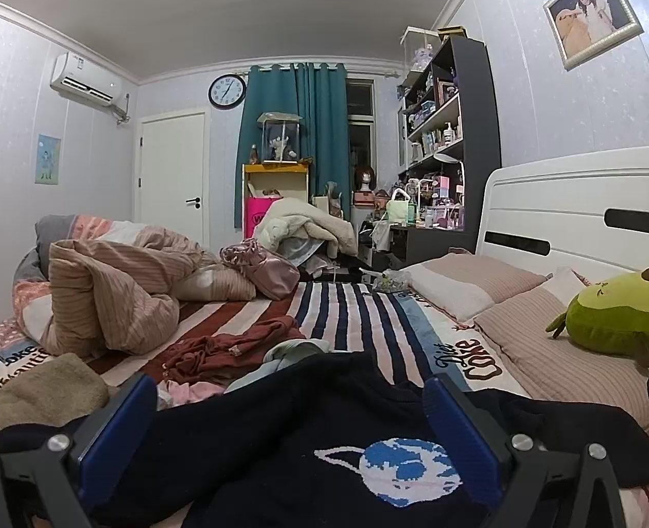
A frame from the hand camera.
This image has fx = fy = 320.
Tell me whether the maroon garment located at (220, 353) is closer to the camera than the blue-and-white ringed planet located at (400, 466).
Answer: No
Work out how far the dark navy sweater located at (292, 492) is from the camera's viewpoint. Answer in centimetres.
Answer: 29.5 centimetres
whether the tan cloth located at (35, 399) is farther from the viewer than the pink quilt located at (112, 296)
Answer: No
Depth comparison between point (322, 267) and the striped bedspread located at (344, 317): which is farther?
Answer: Point (322, 267)
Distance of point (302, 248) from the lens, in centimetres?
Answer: 200.8 centimetres
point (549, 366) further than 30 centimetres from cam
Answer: Yes
